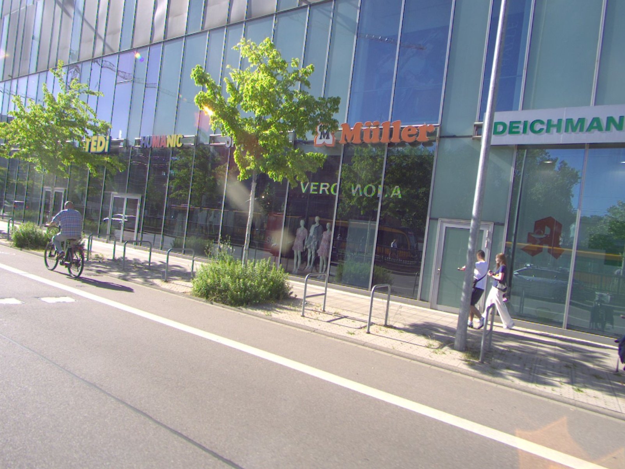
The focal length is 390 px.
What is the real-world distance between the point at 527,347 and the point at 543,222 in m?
3.32

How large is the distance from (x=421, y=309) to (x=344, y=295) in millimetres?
2221

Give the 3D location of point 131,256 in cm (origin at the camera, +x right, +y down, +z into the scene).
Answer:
(-708, 81, 1531)

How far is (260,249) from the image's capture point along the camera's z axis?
100 ft

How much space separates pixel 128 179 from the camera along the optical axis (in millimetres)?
18583

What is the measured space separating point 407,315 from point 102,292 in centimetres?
681

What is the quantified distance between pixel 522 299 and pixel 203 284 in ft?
25.1

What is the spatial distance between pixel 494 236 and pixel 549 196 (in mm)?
1531

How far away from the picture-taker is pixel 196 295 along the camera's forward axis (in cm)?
903

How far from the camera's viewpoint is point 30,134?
14.4 metres

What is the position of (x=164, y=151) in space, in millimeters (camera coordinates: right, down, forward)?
(-6515, -3517, 17348)

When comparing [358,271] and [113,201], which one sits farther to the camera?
[113,201]

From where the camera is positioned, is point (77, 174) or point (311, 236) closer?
point (311, 236)

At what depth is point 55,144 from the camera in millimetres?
15175

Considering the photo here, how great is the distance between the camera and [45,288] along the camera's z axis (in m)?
7.80

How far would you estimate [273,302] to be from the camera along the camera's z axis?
900 centimetres

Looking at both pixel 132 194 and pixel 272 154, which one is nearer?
pixel 272 154

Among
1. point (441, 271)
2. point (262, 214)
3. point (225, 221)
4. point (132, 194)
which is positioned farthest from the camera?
point (262, 214)

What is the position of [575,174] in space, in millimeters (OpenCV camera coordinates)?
(6147, -1339, 8826)

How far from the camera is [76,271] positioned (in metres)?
10.0

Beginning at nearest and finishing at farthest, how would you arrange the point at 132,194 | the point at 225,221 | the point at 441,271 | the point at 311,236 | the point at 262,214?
the point at 441,271 < the point at 311,236 < the point at 225,221 < the point at 132,194 < the point at 262,214

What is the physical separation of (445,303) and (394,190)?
6.33 meters

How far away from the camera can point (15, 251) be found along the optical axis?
13.6 m
